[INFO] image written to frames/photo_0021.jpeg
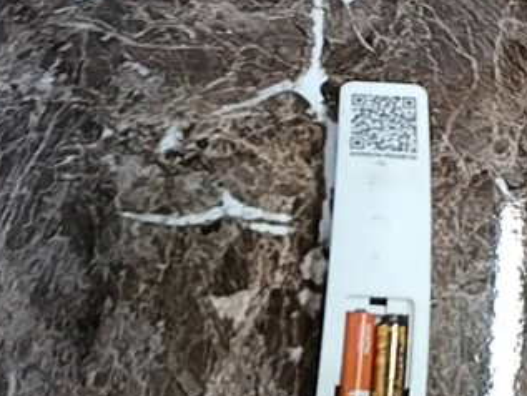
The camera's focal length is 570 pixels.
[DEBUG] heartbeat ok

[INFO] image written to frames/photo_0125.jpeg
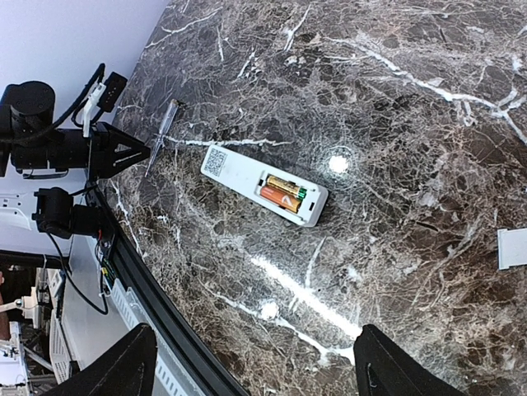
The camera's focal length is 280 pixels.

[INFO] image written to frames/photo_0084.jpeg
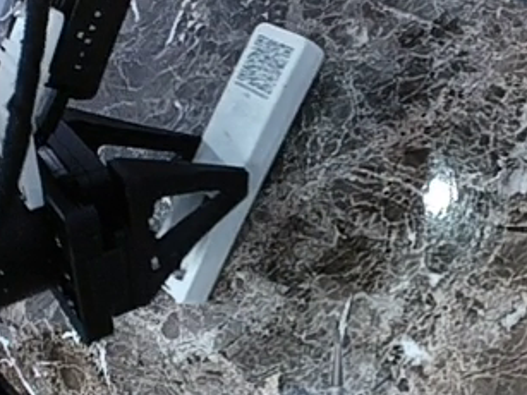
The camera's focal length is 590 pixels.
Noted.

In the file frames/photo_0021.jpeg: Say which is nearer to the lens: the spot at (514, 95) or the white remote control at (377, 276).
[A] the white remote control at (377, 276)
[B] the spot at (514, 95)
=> A
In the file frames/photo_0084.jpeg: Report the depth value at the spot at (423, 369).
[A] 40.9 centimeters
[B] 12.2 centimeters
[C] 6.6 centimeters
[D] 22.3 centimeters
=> D
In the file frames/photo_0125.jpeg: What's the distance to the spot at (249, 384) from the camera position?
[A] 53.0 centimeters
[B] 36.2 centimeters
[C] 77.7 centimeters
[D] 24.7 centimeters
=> D
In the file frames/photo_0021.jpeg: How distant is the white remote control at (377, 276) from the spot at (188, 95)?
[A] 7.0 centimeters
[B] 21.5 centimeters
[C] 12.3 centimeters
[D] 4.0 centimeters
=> C
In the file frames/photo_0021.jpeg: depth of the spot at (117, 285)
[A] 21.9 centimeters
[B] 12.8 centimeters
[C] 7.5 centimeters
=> A
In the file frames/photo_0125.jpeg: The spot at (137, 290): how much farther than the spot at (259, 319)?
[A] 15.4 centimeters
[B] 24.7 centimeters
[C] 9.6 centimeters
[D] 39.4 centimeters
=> A
